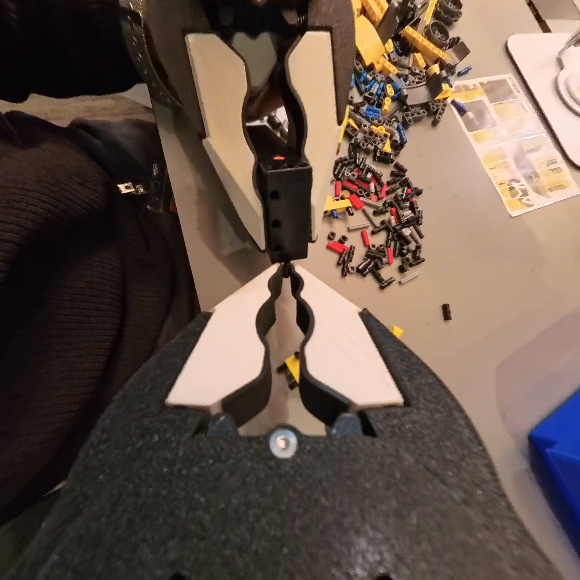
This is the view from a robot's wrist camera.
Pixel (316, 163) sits 13.4cm from the camera.
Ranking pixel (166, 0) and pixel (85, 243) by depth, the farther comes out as pixel (85, 243).
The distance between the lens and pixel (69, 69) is 22.1cm.
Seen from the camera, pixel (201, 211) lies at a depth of 21.6cm.
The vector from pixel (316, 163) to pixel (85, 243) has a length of 21.0cm.
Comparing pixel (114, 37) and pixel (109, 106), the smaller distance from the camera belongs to pixel (114, 37).
